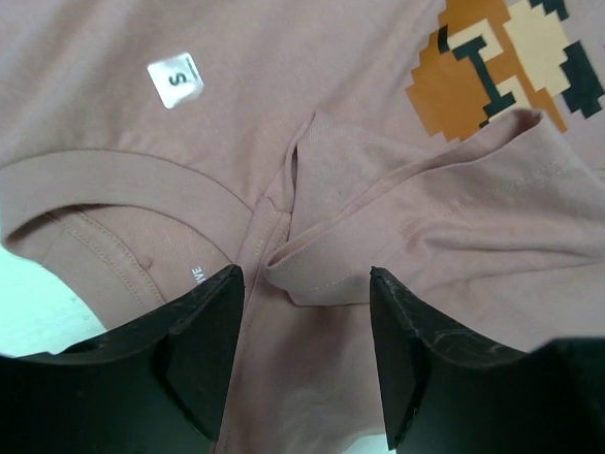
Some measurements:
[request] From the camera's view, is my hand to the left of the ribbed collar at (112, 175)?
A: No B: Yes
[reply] A
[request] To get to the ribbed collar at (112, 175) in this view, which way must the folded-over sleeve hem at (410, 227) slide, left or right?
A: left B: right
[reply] A
